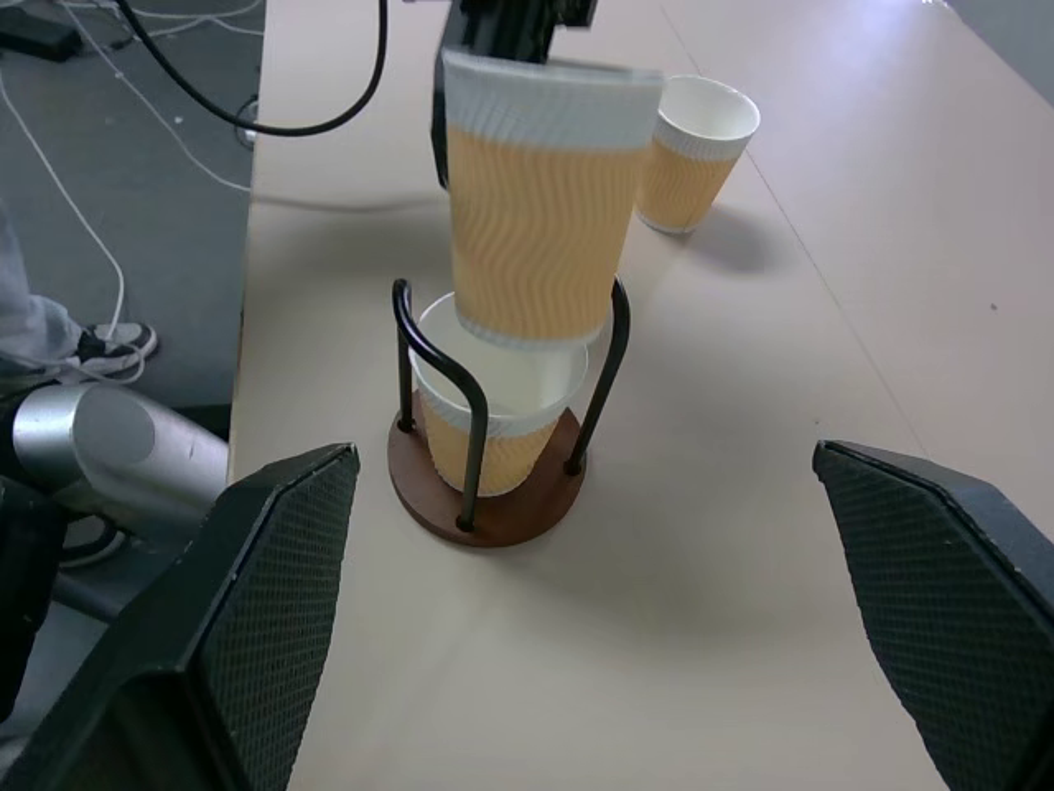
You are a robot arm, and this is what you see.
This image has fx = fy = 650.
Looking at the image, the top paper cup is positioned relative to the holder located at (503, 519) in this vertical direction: up.
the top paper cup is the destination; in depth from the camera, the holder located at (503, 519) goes closer
